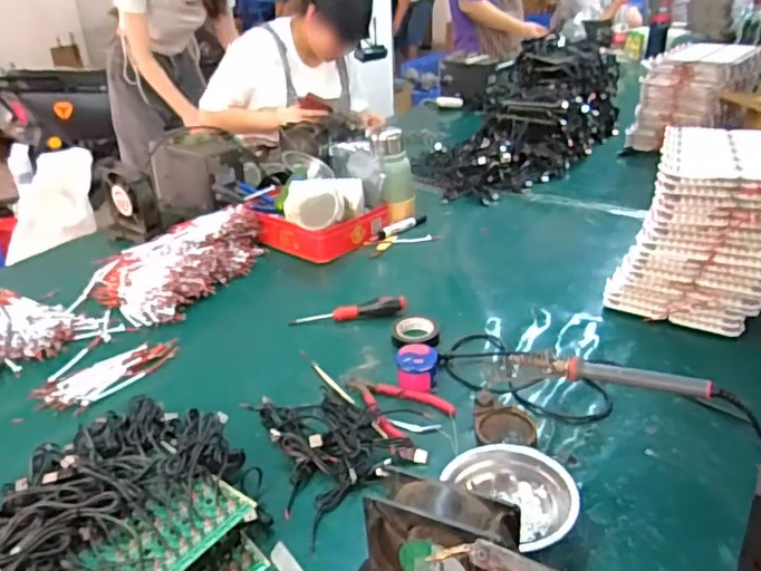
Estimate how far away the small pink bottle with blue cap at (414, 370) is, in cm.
79.0
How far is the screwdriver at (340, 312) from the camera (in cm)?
94.5
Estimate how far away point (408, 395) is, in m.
0.76
